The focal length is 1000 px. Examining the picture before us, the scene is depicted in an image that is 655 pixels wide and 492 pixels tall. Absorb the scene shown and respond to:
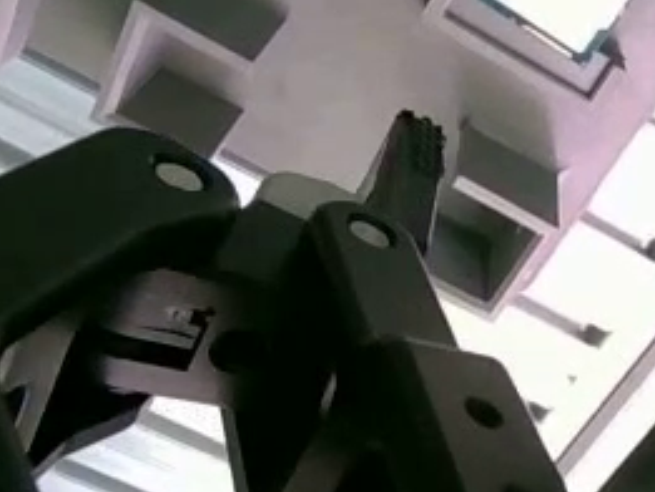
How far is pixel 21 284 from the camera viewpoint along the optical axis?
90 millimetres

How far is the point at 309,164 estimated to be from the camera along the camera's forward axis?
1.070 ft

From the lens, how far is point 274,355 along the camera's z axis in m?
0.114

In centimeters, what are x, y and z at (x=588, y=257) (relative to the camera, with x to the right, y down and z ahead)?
(8.8, 0.4, 33.0)

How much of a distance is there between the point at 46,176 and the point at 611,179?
241mm

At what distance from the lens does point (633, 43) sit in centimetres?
28.5

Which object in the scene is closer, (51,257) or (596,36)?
(51,257)

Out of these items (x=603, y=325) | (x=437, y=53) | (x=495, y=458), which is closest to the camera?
(x=495, y=458)

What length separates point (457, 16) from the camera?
0.284 m

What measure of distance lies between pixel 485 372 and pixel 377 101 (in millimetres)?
223

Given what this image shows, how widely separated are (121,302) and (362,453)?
0.029 metres

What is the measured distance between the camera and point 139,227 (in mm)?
103

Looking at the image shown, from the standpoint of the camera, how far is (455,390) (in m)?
0.091

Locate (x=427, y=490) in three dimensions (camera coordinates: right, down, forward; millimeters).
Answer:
(8, 20, 82)

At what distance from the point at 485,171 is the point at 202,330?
7.34 inches

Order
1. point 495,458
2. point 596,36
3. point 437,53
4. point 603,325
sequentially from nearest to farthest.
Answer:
point 495,458 → point 596,36 → point 437,53 → point 603,325

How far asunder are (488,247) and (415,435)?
233 millimetres

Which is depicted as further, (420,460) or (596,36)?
(596,36)

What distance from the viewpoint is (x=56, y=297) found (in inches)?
3.60

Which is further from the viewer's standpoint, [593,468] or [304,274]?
[593,468]

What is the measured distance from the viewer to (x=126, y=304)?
10.6 centimetres

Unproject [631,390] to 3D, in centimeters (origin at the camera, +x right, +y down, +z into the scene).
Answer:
(11.1, 5.3, 35.0)
